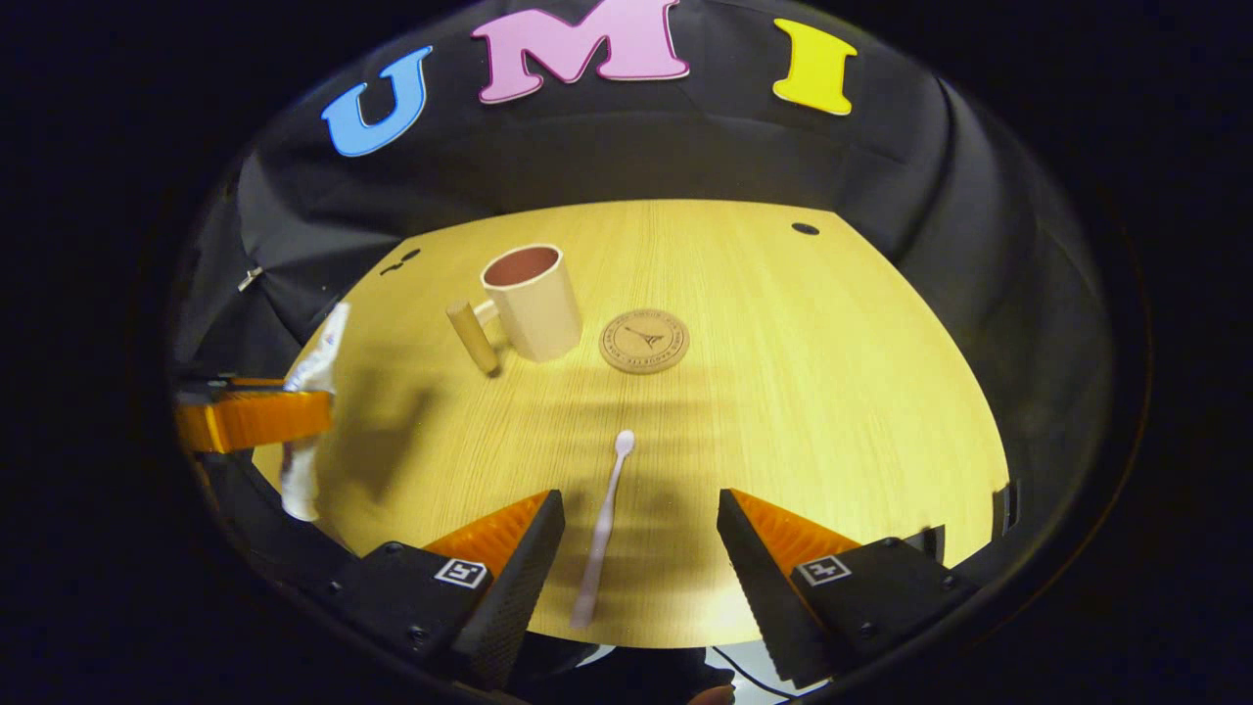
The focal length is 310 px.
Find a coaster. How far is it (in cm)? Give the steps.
Location: (646, 339)
Endpoints: (600, 341), (688, 341)
Apparent size = 688 − 600 = 88 px
Actual size ≈ 9.1 cm
Depth = focal length × actual size / apparent size = 310 × 9.1 / 88 = 32.1 cm
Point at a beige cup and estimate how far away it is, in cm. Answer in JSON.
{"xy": [541, 316], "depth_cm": 27.7}
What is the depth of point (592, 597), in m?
0.15
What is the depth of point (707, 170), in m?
0.52
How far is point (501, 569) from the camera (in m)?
0.07
